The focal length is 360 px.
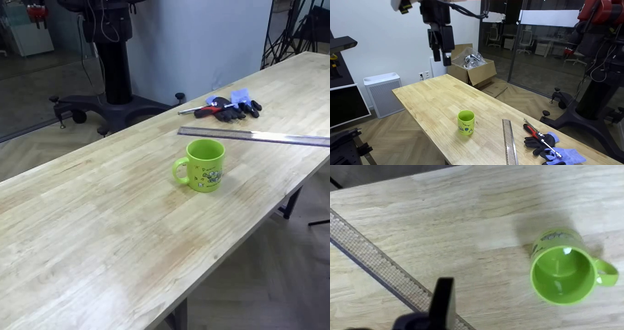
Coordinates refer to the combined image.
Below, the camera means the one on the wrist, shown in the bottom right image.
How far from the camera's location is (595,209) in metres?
0.524

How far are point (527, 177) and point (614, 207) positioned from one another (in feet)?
0.439

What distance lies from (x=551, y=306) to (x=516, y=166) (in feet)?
0.761

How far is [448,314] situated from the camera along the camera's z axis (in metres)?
0.129

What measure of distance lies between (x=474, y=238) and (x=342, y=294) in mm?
262

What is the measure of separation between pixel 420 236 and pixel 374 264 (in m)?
0.098

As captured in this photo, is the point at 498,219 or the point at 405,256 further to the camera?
the point at 405,256

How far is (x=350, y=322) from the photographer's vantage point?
2.144 ft

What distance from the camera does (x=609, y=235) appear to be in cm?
53.3

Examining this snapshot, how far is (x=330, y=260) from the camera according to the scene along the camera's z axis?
62.1cm

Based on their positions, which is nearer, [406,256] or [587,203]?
[587,203]

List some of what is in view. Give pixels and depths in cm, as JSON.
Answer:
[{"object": "cup", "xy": [563, 270], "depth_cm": 55.1}]

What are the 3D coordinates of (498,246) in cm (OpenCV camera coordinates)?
(3.5, -0.2, 56.5)

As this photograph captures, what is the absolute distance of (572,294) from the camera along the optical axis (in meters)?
0.493

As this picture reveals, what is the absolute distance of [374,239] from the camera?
1.953 feet

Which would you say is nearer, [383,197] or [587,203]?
[587,203]

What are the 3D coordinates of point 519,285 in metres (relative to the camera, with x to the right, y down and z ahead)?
(0.069, 0.061, 0.580)

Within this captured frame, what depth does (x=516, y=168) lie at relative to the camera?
52.4cm
